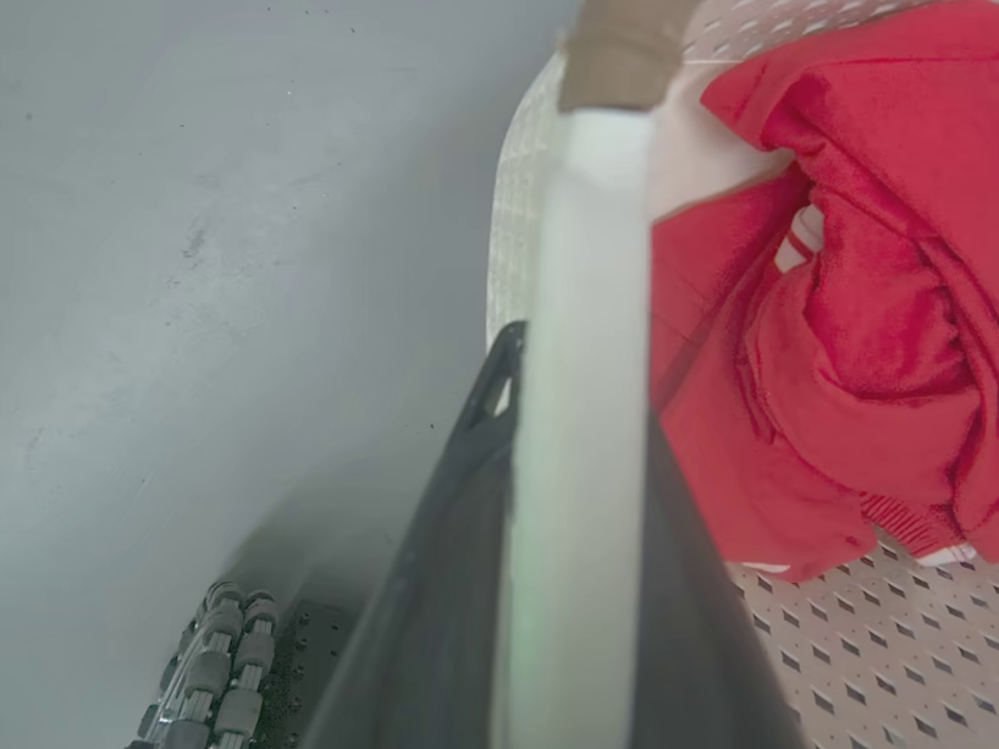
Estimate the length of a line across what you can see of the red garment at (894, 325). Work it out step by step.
Real size ≈ 19.4 cm
Edges: (892, 534), (898, 15)
Size in pixels = √((898 - 892)² + (534 - 15)²) = 519 px
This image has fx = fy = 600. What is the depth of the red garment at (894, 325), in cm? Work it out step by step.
Distance = focal length × real size / size in pixels = 600 × 19.4 / 519 = 22.4 cm
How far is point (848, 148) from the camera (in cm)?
19.9
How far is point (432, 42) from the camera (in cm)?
40.2
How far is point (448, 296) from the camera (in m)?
0.42
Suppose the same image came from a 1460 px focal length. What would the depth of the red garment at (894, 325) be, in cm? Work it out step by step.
Distance = focal length × real size / size in pixels = 1460 × 19.4 / 519 = 54.6 cm
